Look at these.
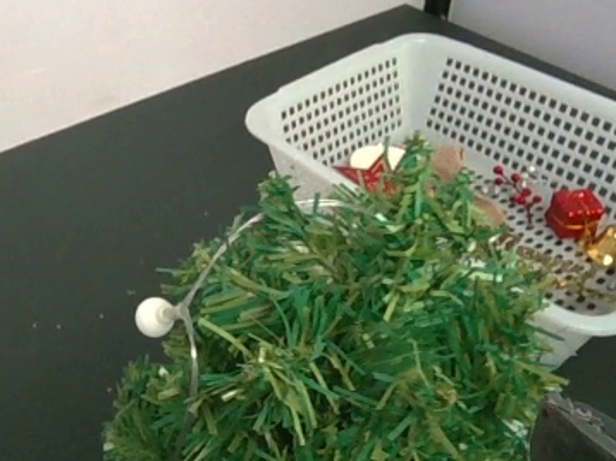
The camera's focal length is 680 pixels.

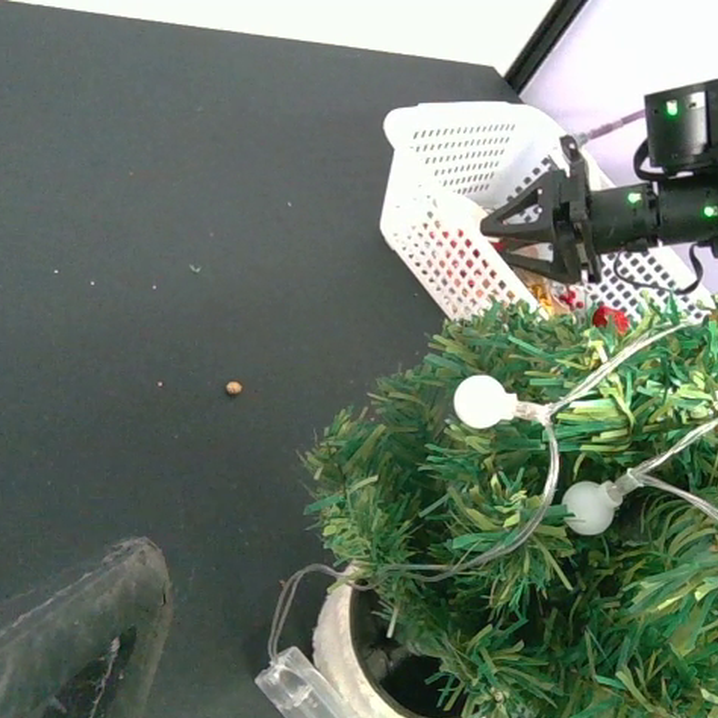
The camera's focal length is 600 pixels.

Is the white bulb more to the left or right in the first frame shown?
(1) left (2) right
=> 1
